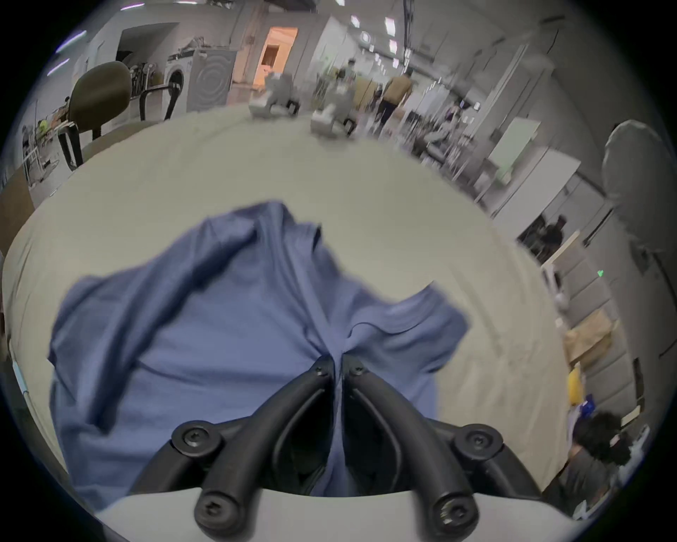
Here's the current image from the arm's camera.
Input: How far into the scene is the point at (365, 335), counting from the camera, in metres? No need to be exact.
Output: The camera is 0.16 metres from the point at (365, 335).
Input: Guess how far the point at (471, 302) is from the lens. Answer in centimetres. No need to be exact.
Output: The point at (471, 302) sits about 28 centimetres away.
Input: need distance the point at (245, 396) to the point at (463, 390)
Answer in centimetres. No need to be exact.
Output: Best guess: 23 centimetres.
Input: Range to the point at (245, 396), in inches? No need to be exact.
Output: Close to 5 inches.
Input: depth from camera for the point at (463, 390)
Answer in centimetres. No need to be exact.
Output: Close to 18 centimetres.
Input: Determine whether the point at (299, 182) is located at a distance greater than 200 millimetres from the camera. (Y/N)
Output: Y
